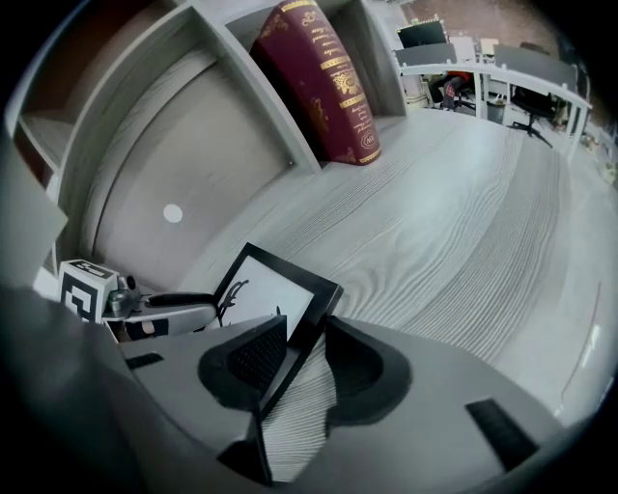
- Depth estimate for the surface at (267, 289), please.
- 0.147 m or so.
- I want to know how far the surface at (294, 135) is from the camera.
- The surface at (294, 135) sits about 0.190 m away.
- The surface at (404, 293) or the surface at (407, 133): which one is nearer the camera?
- The surface at (404, 293) is the nearer one.
